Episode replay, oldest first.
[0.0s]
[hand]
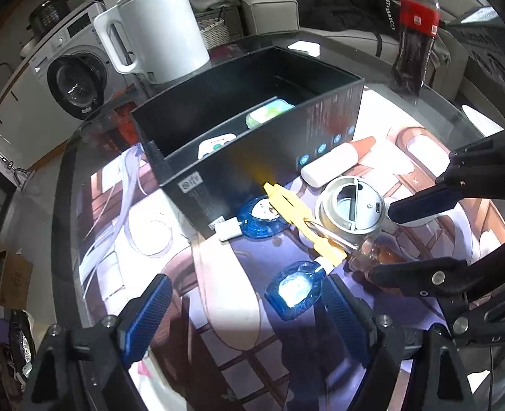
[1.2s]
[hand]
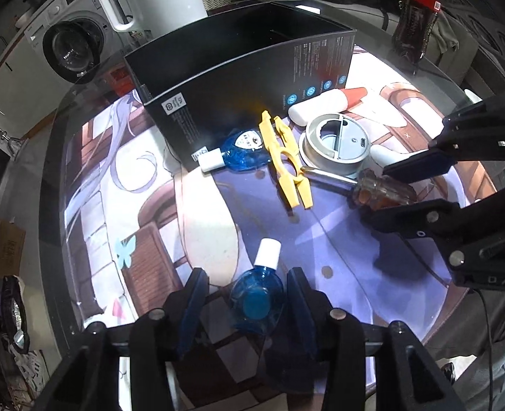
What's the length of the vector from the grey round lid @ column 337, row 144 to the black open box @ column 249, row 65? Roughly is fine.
around 8 centimetres
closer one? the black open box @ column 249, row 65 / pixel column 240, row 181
the black open box @ column 249, row 65
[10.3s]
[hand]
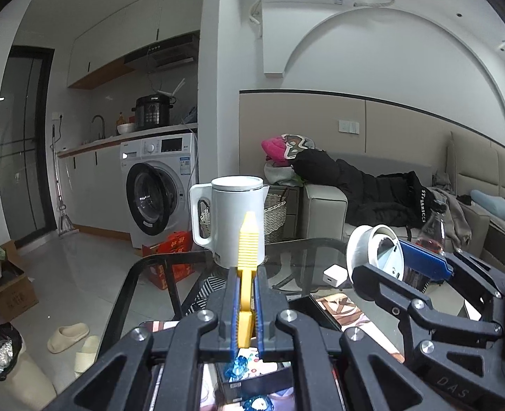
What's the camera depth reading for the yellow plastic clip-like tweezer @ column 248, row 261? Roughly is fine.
around 11 centimetres
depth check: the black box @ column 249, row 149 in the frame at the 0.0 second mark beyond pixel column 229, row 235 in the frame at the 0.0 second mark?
no
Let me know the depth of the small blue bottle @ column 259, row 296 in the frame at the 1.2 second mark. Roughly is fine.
around 10 centimetres
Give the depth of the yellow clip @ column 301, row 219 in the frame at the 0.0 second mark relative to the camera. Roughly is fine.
around 14 centimetres
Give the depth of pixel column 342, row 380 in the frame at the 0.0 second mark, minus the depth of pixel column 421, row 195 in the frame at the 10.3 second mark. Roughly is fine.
-88 centimetres
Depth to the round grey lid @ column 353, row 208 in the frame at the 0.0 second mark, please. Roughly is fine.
around 15 centimetres
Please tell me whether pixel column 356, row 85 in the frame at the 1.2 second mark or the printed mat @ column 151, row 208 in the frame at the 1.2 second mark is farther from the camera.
pixel column 356, row 85 in the frame at the 1.2 second mark
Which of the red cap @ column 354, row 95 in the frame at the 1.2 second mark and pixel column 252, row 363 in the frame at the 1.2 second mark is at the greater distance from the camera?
the red cap @ column 354, row 95 in the frame at the 1.2 second mark
